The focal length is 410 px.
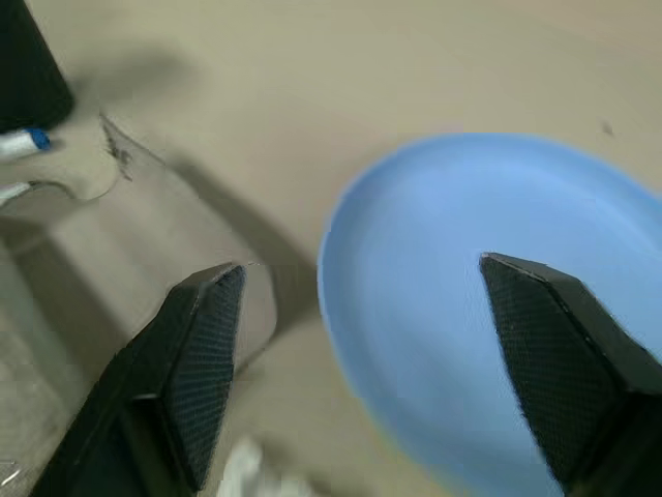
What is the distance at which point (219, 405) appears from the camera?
0.080 meters

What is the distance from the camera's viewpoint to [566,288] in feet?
0.244

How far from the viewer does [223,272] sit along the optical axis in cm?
9.2

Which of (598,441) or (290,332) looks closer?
(598,441)

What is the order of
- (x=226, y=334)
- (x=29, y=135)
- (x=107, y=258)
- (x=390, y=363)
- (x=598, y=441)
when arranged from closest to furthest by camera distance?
(x=598, y=441) → (x=226, y=334) → (x=390, y=363) → (x=107, y=258) → (x=29, y=135)

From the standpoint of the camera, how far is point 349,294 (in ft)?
0.623

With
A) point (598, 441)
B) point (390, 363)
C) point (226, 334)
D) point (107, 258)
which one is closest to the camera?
point (598, 441)

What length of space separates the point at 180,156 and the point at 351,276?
5.98 inches

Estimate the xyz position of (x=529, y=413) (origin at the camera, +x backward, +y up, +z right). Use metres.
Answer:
(-0.079, -0.033, 0.040)

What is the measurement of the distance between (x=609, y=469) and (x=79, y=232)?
254mm

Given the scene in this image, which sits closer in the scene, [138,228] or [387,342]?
[387,342]

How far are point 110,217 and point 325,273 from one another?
0.142 m

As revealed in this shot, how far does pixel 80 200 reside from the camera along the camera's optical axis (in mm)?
248

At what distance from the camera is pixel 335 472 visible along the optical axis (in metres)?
0.160

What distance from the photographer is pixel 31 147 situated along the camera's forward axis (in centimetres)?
27.2

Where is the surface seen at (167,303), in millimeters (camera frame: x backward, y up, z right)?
(-75, -10, -29)

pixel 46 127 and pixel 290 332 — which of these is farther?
pixel 46 127

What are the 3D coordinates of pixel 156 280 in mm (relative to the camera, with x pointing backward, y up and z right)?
(-213, -17, -89)

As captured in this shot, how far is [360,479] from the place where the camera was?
15.8 centimetres

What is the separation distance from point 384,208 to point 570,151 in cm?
11.8

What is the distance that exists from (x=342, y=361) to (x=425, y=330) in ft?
0.160

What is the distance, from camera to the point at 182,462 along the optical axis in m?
0.065
